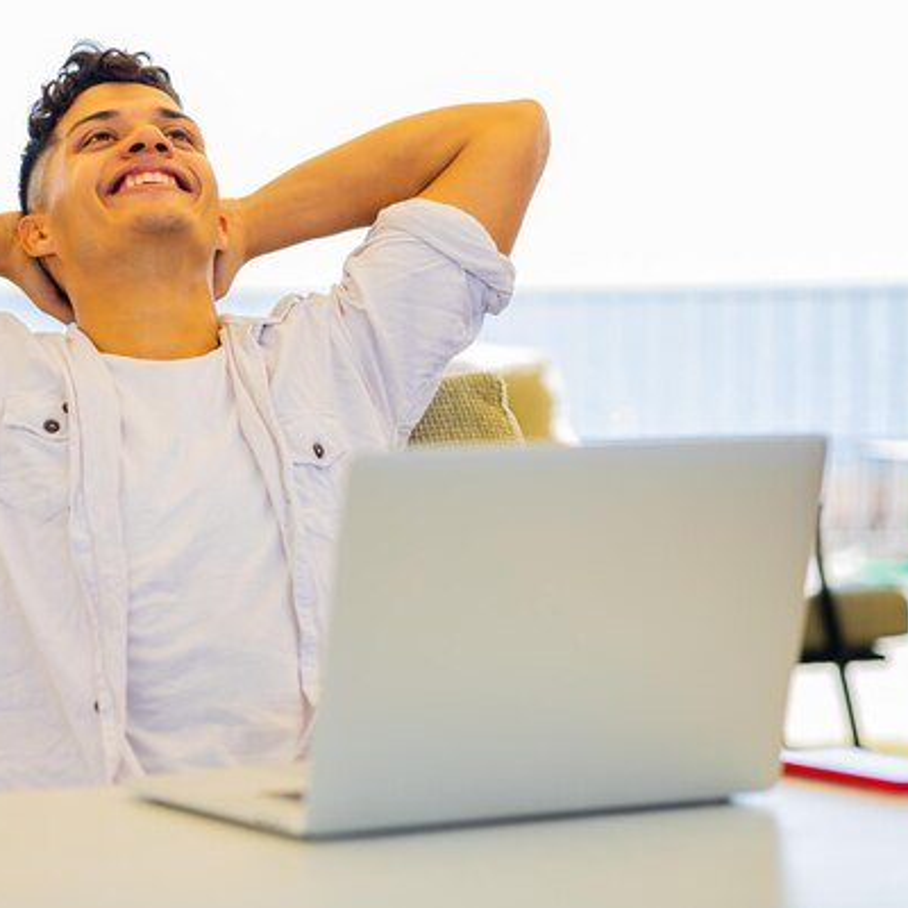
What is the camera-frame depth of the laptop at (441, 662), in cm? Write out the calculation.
Edges: (139, 784), (782, 758)
Physical size across the line of sight ≈ 34.8 cm
Size in the image = √((782 - 139)² + (784 - 758)²) = 644 px
Focal length ≈ 2150 px
Distance from the camera = focal length × physical size / size in the image = 2150 × 34.8 / 644 = 116.2 cm
